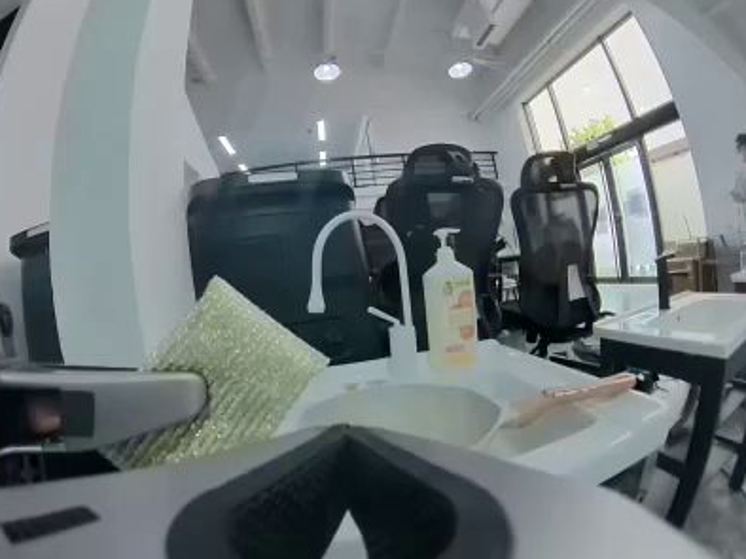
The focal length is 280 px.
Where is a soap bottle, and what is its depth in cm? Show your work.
Pixel: (451, 309)
Opposite edges: (425, 299), (474, 299)
Span in the image = 474 - 425 = 49 px
Actual span ≈ 10.4 cm
Distance from the camera = focal length * actual span / span in the image = 280 * 10.4 / 49 = 59.4 cm
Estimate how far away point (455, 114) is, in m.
5.093
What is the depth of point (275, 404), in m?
0.160
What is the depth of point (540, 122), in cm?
464.6
